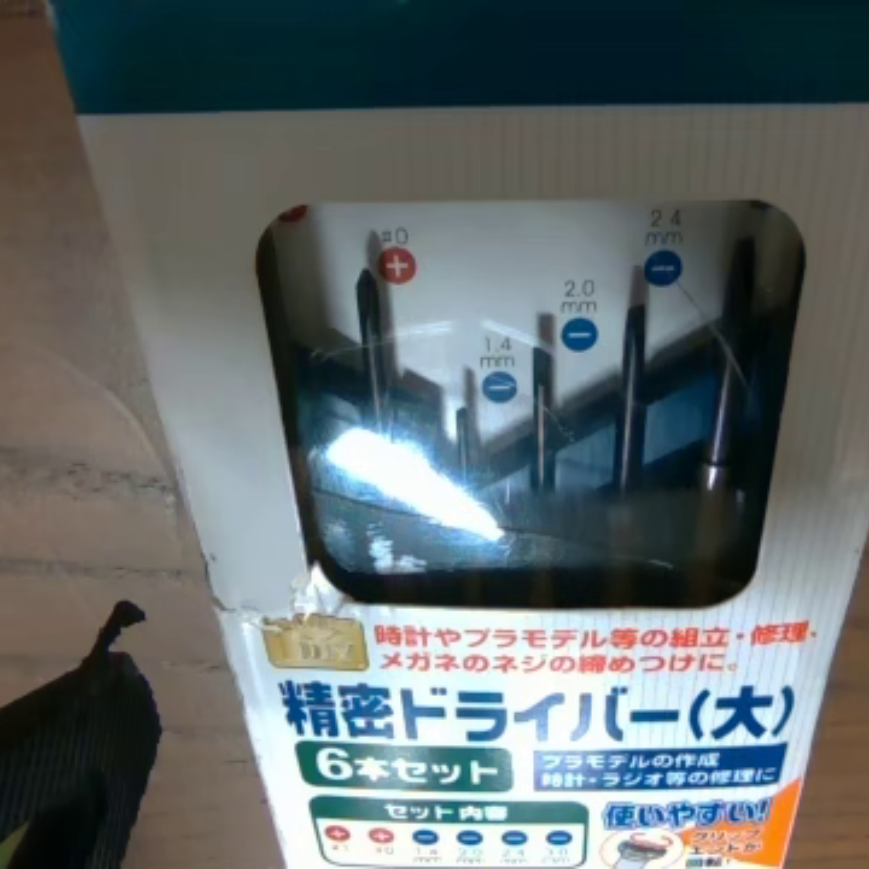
1. Estimate depth: the screwdriver pack at column 532, row 240. Answer in cm. No need to be exact.
around 8 cm
2. by how far is the screwdriver pack at column 532, row 240 above or below the gripper axis in the wrist cam image
Answer in cm. No need to be exact.
6 cm up
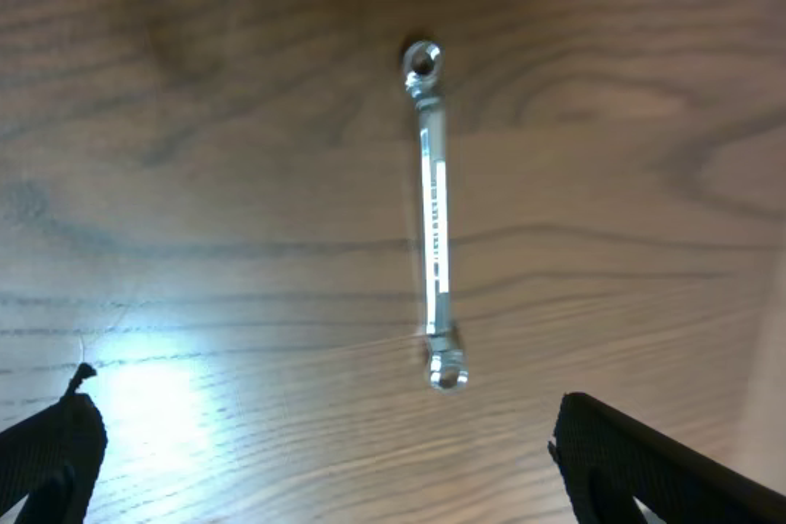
3. Estimate depth: the silver metal wrench at column 447, row 370. Answer in cm. No need to be exact.
around 24 cm
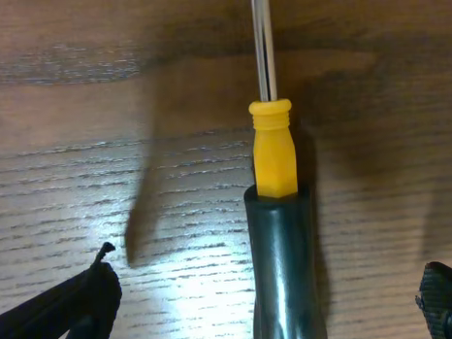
4. Estimate depth: the screwdriver at column 290, row 326. Answer in cm. No need to be exact.
around 9 cm
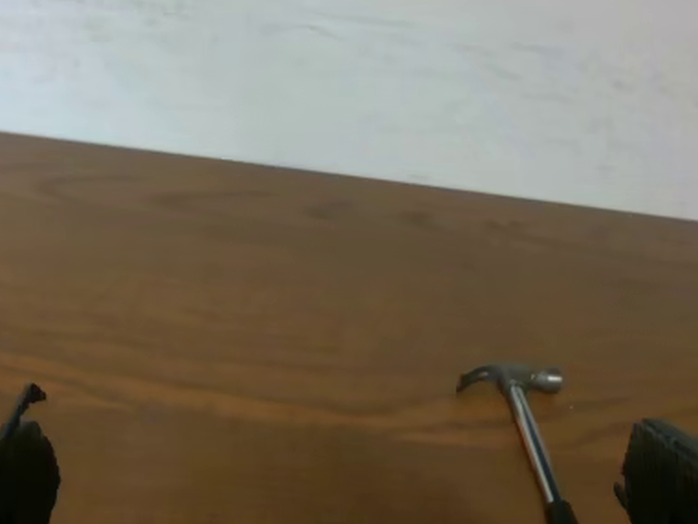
5. Estimate depth: the hammer at column 515, row 380. Answer in cm. No need to be exact.
around 37 cm
